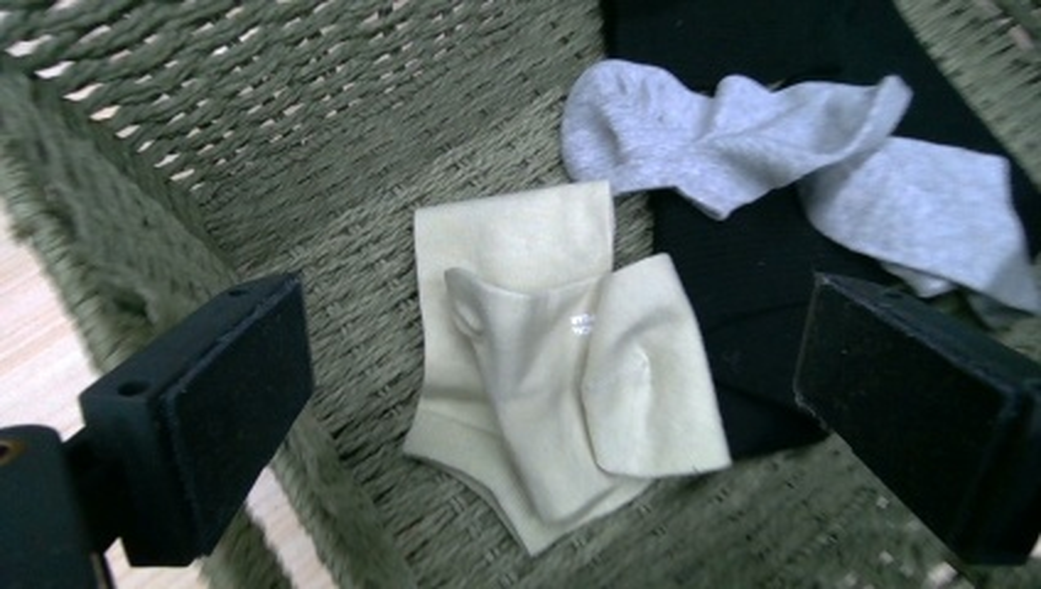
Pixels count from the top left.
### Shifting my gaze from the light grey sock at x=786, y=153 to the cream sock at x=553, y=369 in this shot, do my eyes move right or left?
left

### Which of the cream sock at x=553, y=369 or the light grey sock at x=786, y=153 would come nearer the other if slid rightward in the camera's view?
the cream sock

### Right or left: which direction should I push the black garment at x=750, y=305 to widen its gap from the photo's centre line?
right

